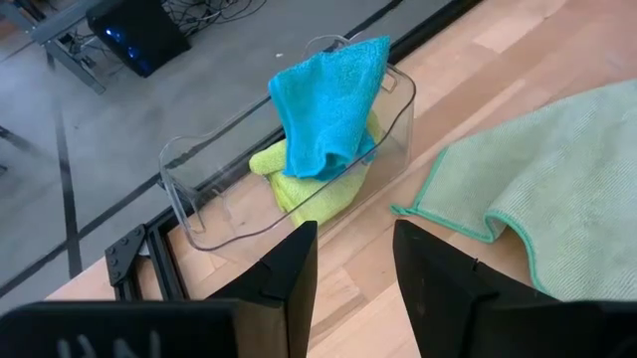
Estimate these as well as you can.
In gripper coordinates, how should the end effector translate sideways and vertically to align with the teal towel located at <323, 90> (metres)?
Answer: left 0.008m / up 0.029m
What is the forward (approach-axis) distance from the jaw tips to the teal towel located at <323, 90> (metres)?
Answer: 0.265m
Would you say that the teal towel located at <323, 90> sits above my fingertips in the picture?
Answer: yep
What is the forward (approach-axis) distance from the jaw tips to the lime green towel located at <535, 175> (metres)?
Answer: 0.180m
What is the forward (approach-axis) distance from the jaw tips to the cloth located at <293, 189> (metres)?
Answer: 0.255m
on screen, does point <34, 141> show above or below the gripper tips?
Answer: above
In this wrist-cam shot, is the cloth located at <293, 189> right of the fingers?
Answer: nope
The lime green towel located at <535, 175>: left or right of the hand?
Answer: right
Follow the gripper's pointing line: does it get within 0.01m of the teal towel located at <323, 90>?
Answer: nope
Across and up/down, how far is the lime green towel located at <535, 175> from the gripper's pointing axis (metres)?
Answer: right 0.185m / down 0.039m
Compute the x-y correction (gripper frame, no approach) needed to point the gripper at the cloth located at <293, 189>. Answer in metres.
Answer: left 0.044m / down 0.081m
